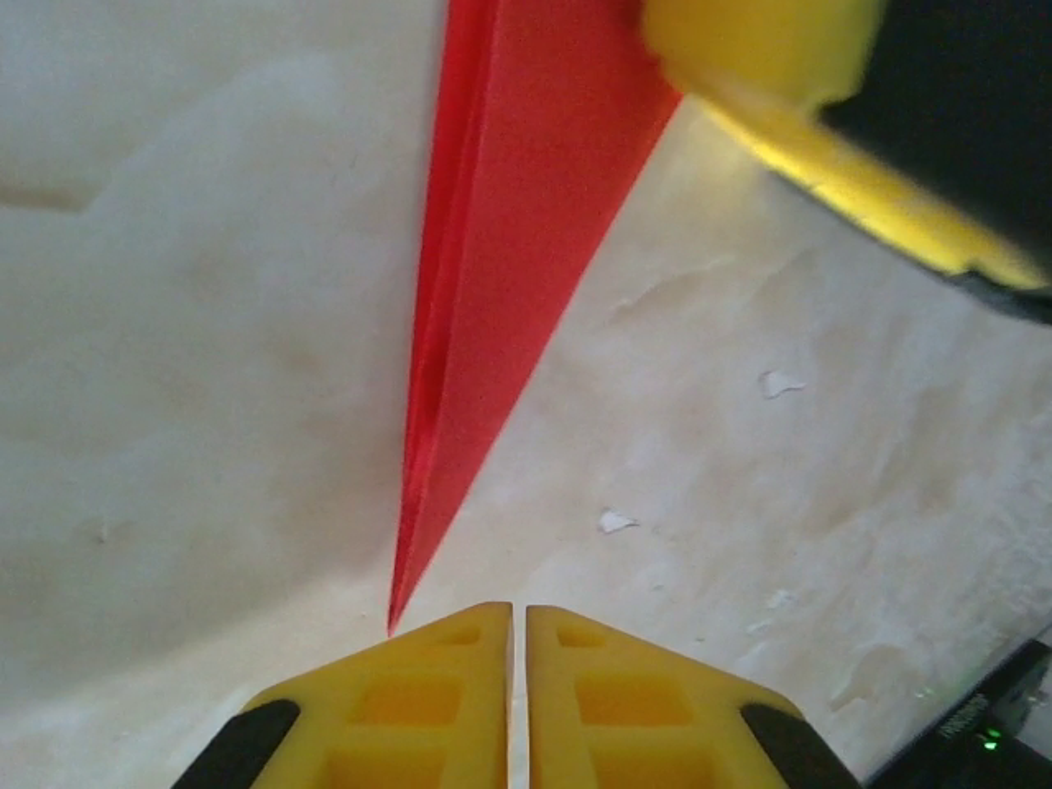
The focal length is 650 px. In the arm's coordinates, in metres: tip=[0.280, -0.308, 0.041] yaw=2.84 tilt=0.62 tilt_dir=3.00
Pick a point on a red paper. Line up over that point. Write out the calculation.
Red paper: at (556, 106)
Going straight down, the gripper lands at: (441, 556)
Gap right in the picture: about 0.019 m
Gap up in the picture: about 0.072 m
Picture right, in the arm's axes = (cos(yaw), sin(yaw)) = (cos(2.84), sin(2.84)) = (-0.955, 0.297)
Picture up, in the arm's axes = (-sin(yaw), cos(yaw)) = (-0.297, -0.955)
Move = gap right * picture right + gap up * picture up = 0.019 * (-0.955, 0.297) + 0.072 * (-0.297, -0.955) = (-0.040, -0.063) m
Goal = tip + move = (0.280, -0.308) + (-0.040, -0.063) = (0.240, -0.371) m
Length of the move = sqrt((-0.040)^2 + (-0.063)^2) = 0.075 m
Already lined up (within 0.02 m)? 0.075 >= 0.02, so no
